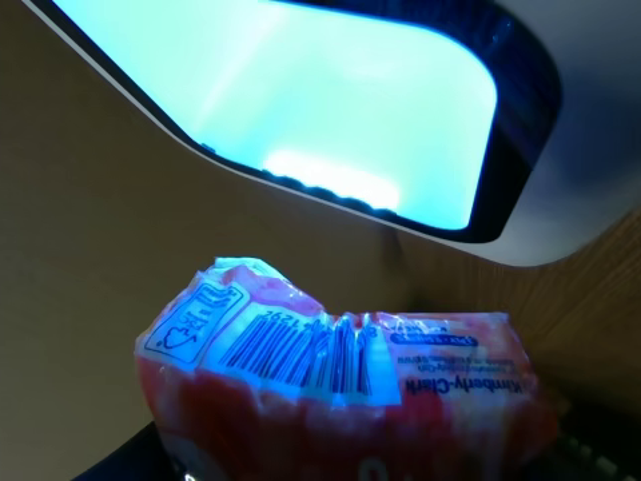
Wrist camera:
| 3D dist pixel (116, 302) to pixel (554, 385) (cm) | 51.1 |
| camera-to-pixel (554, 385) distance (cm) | 52.2 |
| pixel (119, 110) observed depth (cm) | 17.6 |
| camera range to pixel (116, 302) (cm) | 24.4 |
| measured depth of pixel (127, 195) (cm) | 20.5 |
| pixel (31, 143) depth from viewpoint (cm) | 15.9 |
